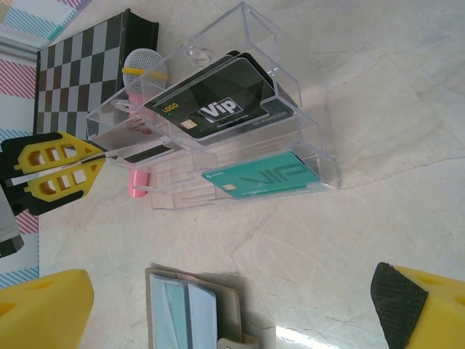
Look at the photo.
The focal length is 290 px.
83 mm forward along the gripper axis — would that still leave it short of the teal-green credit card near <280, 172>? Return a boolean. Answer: True
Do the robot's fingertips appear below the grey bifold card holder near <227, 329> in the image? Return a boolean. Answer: False.
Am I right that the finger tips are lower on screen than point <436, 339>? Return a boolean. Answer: False.
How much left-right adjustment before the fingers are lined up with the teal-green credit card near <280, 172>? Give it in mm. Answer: 35 mm right.
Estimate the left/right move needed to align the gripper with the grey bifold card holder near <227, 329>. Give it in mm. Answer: 4 mm left.
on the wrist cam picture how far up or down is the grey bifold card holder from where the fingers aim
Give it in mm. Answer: 175 mm down.
